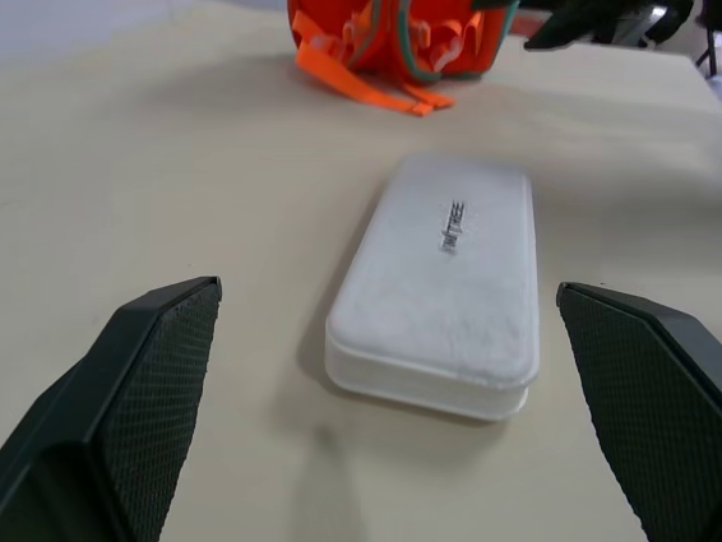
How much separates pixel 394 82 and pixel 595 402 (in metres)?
0.468

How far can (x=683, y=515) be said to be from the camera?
0.066 meters

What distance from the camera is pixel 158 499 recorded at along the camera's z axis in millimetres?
71

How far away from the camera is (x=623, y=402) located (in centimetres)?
7.9

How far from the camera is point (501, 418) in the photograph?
18.3 centimetres

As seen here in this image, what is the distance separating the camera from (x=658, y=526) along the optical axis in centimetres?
7.0

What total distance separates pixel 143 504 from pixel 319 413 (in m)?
0.128

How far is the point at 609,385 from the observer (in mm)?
84

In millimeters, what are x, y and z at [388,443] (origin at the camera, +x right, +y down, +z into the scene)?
(10, 63, 182)

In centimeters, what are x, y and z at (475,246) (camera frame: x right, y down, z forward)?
(5.2, -1.1, 23.0)

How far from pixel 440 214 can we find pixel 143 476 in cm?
20.5

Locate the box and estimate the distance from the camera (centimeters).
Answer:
[452,277], 21.1 centimeters

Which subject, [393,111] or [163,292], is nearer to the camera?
[163,292]

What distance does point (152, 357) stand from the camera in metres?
0.068

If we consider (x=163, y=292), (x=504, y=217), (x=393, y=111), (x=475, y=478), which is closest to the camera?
(x=163, y=292)

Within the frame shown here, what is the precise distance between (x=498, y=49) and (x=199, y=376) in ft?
1.616

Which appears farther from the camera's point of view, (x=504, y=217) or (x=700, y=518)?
(x=504, y=217)

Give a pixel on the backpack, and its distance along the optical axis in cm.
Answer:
(394,15), 43.7 cm

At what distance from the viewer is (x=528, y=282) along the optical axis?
212 millimetres
